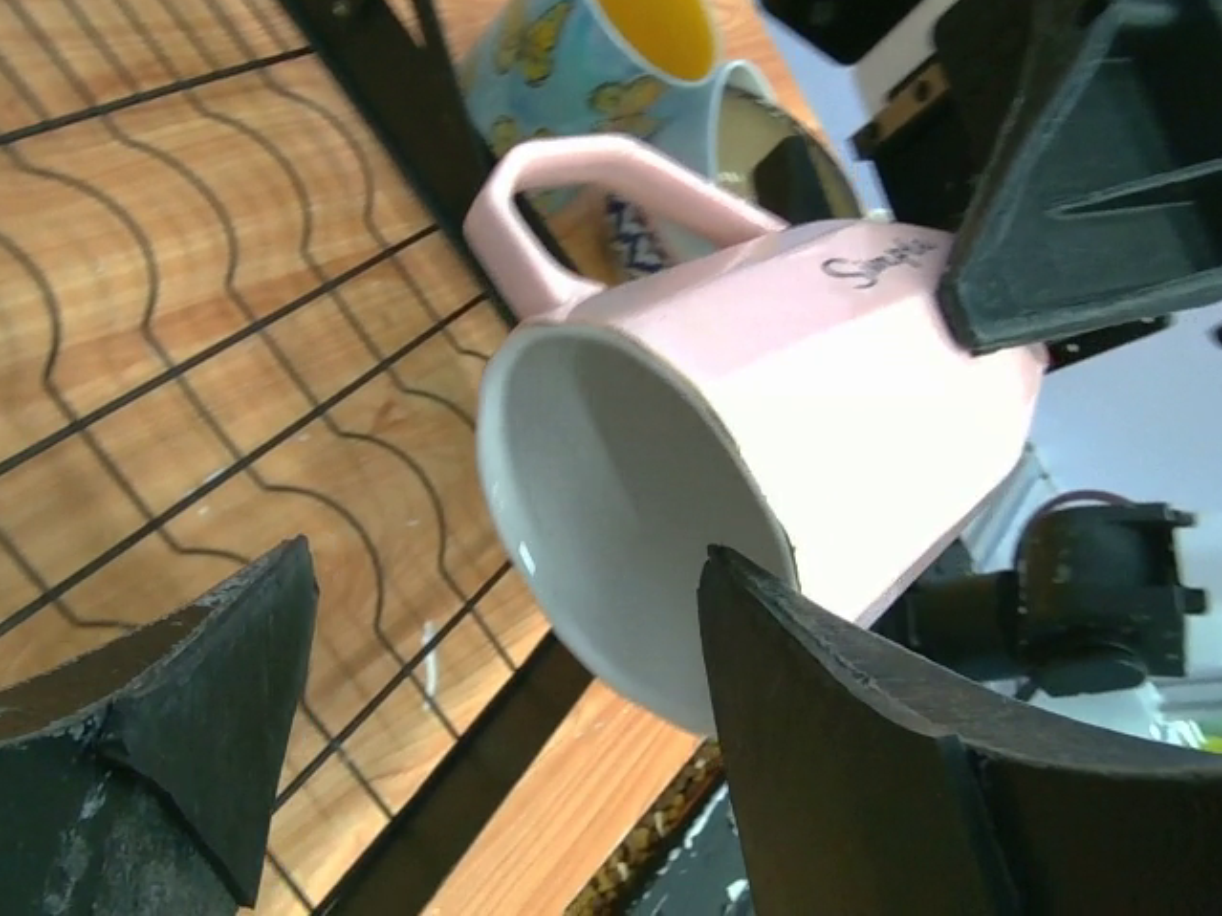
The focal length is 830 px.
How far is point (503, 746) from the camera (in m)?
0.32
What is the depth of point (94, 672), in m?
0.09
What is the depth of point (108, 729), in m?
0.07
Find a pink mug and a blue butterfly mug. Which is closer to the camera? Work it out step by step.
Pink mug: at (741, 400), depth ≈ 12.4 cm
Blue butterfly mug: at (582, 65), depth ≈ 32.9 cm
Compare the depths: 12.4 < 32.9
Answer: pink mug
